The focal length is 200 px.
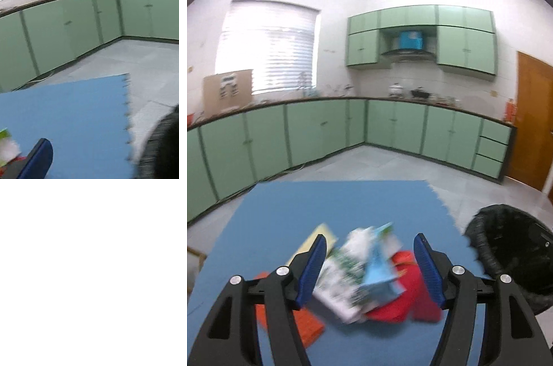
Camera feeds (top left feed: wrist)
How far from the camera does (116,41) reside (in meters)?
2.599

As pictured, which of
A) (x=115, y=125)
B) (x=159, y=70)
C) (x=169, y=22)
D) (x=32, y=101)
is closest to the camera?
(x=115, y=125)

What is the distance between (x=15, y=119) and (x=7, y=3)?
1996 millimetres

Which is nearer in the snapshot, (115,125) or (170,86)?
(115,125)

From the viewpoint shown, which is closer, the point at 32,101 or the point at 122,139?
the point at 122,139

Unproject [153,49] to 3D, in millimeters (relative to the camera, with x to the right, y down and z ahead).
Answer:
(708, -456, 2071)

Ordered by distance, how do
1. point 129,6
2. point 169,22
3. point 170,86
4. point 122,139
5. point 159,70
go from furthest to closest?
1. point 129,6
2. point 169,22
3. point 159,70
4. point 170,86
5. point 122,139

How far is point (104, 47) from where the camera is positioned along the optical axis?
245.3 cm

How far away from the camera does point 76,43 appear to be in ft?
6.954

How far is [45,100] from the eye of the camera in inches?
19.48

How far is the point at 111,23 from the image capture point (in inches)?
94.82

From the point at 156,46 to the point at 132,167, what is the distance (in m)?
2.062

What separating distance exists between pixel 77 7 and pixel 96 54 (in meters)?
0.599

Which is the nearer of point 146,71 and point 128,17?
point 146,71

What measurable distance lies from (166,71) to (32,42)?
1.255 m

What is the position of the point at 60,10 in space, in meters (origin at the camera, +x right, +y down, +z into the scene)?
(-0.325, -0.792, 1.873)

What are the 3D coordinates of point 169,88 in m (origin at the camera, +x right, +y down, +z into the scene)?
(0.568, -0.009, 1.317)

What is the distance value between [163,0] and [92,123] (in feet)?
6.660

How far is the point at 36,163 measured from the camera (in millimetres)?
94

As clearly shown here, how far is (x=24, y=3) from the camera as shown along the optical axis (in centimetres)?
208.4

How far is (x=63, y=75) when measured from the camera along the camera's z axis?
6.450 feet

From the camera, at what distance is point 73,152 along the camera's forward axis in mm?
313

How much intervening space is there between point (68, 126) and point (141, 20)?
7.243 ft
